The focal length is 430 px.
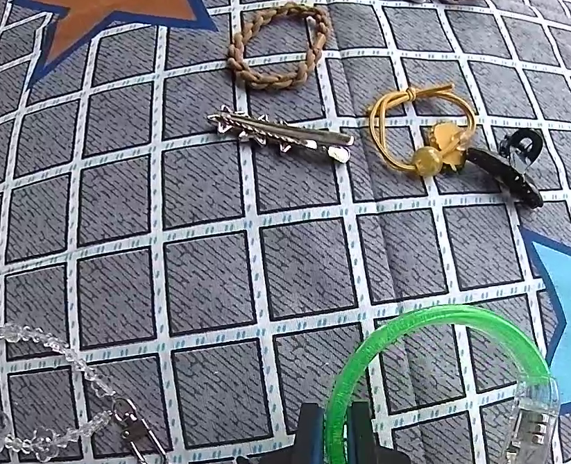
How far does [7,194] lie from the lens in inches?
7.11

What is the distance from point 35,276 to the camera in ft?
0.547

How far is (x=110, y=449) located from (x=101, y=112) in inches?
6.05

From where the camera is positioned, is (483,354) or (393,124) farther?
(393,124)

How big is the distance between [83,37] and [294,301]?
196 mm

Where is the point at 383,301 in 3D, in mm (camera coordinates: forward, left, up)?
(167, -39, -28)

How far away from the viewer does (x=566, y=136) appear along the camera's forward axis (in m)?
0.202

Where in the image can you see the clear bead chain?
(55,394)

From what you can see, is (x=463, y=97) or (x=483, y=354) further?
(x=463, y=97)

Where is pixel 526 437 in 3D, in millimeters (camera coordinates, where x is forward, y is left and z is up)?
(120, -84, -70)

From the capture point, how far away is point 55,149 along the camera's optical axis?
188mm

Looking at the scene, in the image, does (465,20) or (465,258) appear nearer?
(465,258)

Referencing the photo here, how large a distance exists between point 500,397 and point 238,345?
112 millimetres

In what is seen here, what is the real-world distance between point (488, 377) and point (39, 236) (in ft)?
0.682

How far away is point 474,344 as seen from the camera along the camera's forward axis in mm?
162

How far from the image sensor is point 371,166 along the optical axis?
0.187 meters

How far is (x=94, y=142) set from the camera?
0.189 m

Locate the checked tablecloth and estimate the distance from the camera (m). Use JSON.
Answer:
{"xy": [207, 262], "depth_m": 0.171}

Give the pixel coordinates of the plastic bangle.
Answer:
(443, 387)

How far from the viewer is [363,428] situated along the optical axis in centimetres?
10.0
